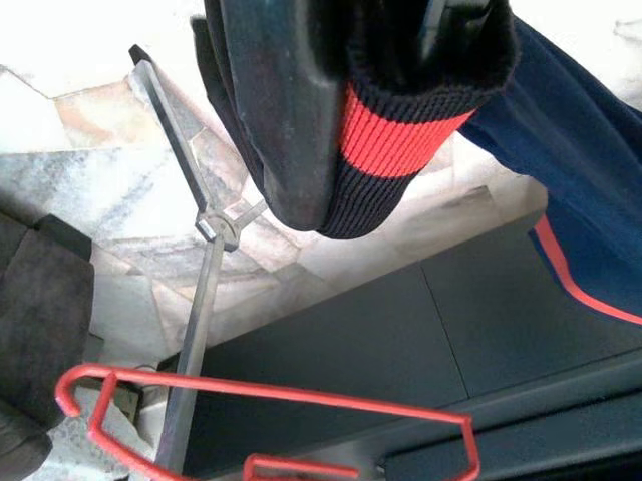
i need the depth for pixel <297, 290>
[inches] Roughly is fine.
51

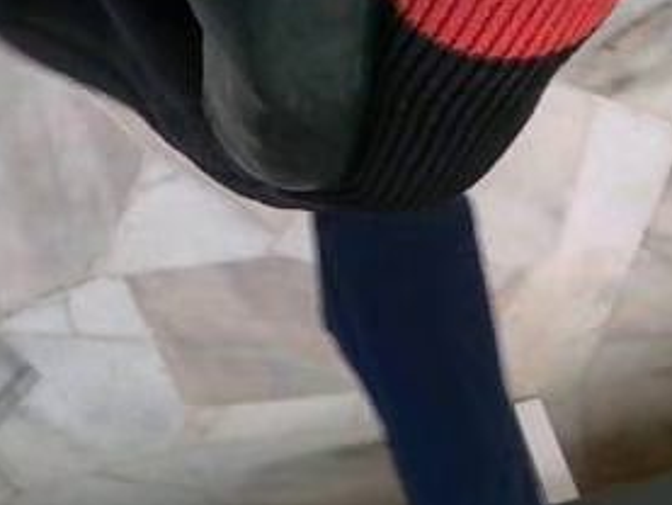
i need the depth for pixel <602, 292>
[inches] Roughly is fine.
49

